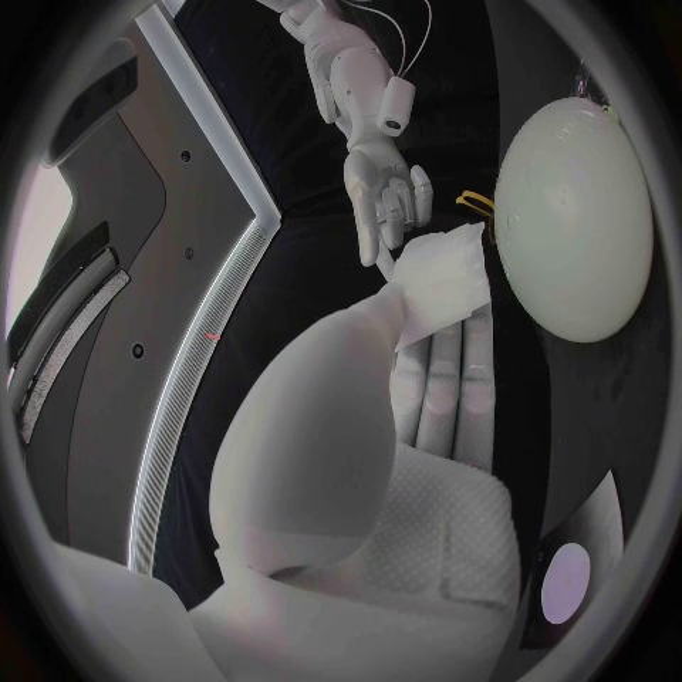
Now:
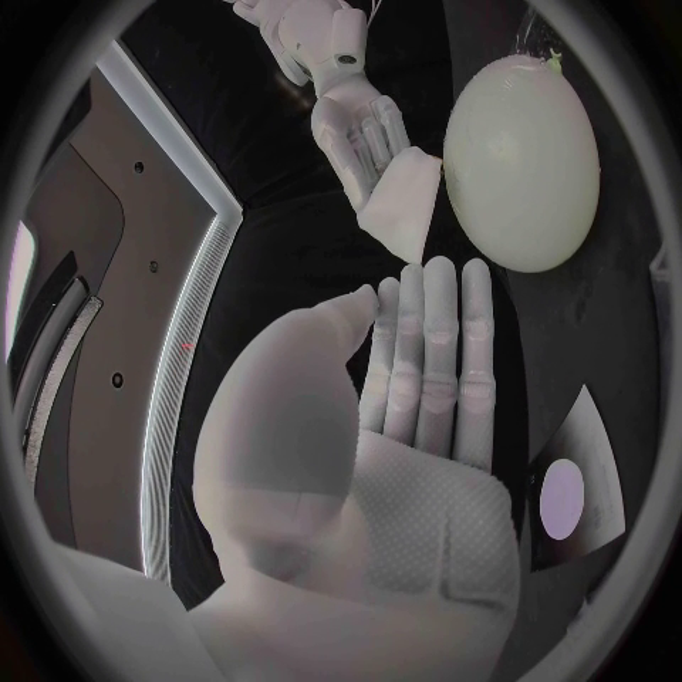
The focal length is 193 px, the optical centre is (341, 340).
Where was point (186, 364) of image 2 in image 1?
[207, 353]
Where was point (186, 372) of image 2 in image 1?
[206, 361]
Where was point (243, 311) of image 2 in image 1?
[270, 316]
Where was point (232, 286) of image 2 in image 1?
[262, 288]
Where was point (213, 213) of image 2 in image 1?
[253, 215]
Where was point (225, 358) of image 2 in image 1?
[245, 357]
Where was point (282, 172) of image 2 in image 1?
[323, 187]
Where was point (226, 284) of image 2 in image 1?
[257, 286]
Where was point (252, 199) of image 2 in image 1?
[292, 208]
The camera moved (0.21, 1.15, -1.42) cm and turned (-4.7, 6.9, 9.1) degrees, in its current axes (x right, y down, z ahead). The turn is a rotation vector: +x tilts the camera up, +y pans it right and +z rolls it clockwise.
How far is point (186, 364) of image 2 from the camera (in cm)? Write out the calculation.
Same point in image 1: (207, 353)
Lens distortion: too large to triangulate
Depth by eye ≈ 119.9 cm
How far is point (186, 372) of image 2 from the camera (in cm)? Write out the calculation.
Same point in image 1: (206, 361)
Lens distortion: too large to triangulate
Depth by eye ≈ 119.8 cm
